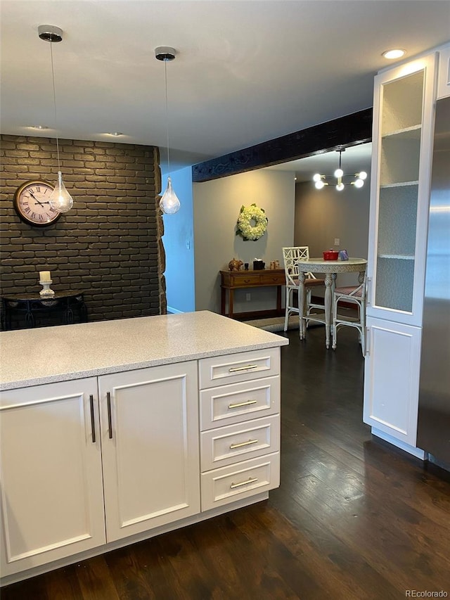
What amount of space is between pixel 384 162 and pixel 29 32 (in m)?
2.09

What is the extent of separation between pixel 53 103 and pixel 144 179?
1.66 meters

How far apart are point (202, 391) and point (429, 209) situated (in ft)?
5.21

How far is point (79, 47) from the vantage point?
226cm

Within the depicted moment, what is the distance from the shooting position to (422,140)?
245cm

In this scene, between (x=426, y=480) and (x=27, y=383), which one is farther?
(x=426, y=480)

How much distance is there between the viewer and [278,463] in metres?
2.26

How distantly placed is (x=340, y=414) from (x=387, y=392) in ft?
2.04

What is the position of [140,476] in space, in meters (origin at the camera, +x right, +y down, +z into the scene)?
(-0.36, 0.76, 1.90)

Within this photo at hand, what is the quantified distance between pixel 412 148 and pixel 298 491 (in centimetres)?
209

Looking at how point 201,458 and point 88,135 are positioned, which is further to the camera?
point 88,135

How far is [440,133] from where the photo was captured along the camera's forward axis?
7.66ft

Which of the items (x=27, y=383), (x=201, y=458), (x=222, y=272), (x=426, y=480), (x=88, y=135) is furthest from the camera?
(x=222, y=272)

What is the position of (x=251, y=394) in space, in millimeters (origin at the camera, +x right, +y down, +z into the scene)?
(127, 455, 2131)

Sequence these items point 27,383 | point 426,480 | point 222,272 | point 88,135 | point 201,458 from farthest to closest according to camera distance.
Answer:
point 222,272
point 88,135
point 426,480
point 201,458
point 27,383

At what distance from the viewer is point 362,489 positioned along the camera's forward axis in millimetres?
2367

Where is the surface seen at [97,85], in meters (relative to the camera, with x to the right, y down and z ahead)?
(-0.82, -1.38, 2.85)

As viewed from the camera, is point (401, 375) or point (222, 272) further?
point (222, 272)

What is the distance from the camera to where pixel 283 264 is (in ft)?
23.9

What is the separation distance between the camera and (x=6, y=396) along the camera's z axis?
160cm

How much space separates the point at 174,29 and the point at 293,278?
435 centimetres

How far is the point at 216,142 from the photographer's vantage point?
4723 millimetres

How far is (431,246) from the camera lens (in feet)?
7.95
